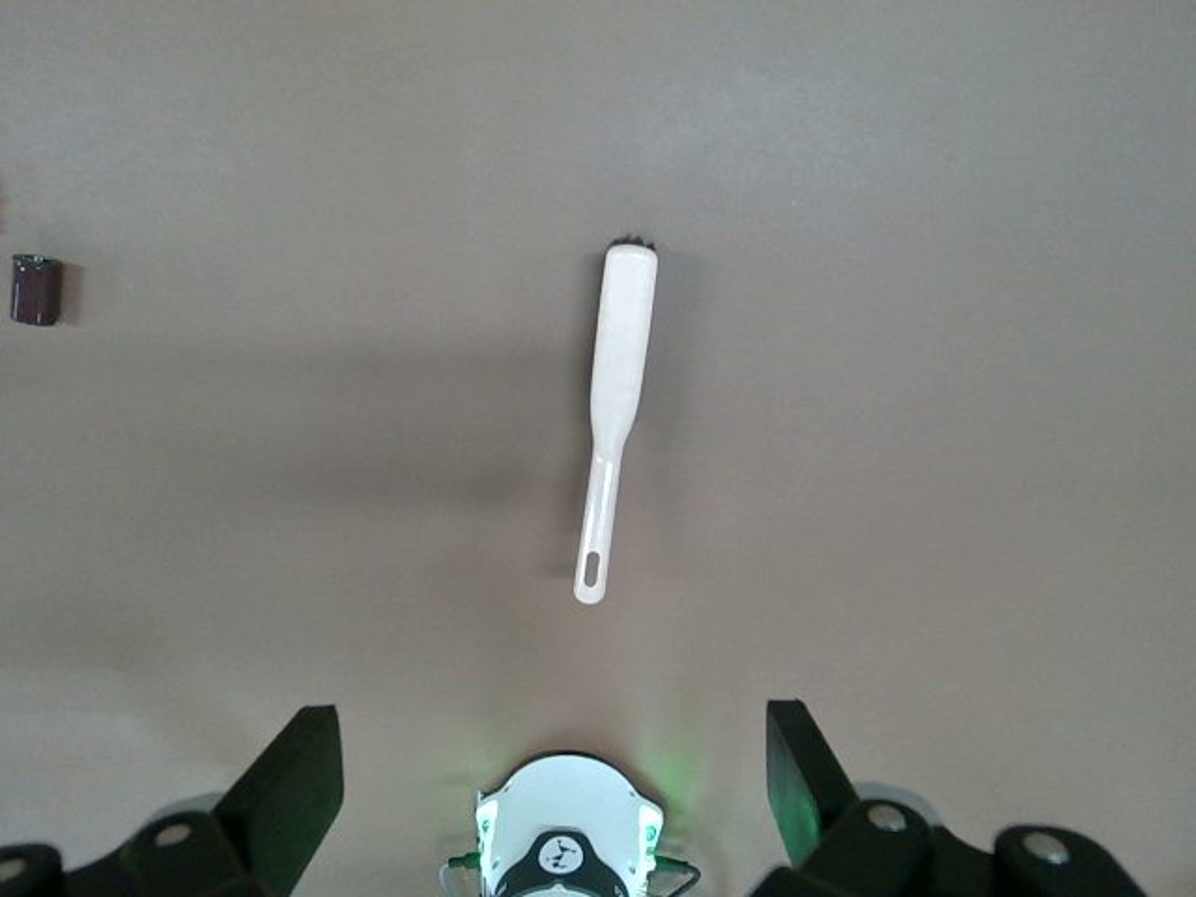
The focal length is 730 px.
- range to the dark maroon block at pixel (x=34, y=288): 58 centimeters
